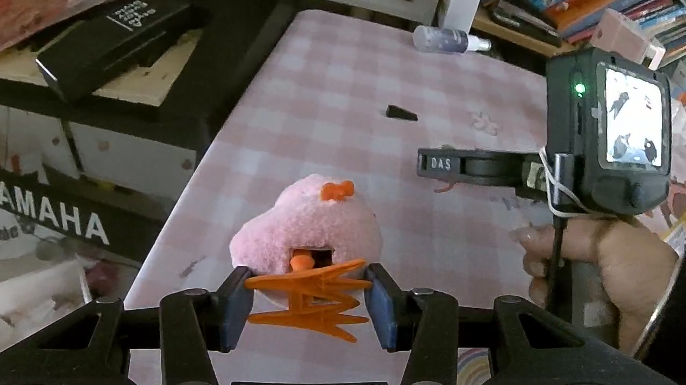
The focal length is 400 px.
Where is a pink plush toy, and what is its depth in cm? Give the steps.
Position in the image: (316, 219)
Edges: (238, 232), (373, 214)
Size in pixels = √((373 - 238)² + (232 - 214)²) = 136 px
Physical size ≈ 5.3 cm
Distance = focal length × physical size / size in pixels = 400 × 5.3 / 136 = 15.6 cm
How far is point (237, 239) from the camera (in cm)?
15.4
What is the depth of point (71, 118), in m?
0.347
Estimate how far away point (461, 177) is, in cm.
24.6
